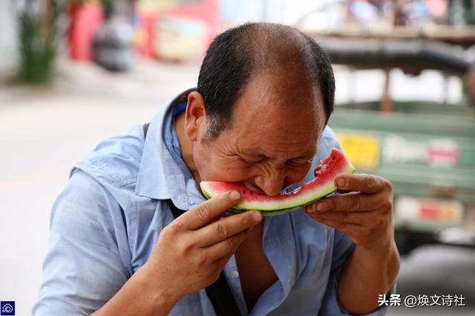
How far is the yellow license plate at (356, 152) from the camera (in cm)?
568.8
